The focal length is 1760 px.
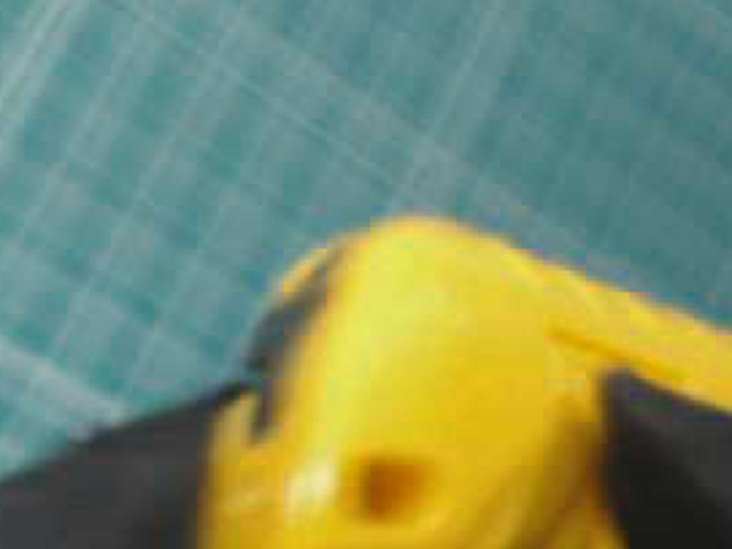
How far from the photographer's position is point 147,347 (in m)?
0.200

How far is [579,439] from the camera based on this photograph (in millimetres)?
143

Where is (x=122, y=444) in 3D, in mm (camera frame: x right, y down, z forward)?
(-17, 12, 120)

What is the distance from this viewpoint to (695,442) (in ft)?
0.424

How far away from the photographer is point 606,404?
15.2cm

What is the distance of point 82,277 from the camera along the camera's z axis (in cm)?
19.7

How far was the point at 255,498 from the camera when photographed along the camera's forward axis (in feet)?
0.433

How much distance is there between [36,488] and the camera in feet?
0.353

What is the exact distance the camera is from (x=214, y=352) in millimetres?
202

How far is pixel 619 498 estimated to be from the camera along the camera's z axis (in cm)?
14.8
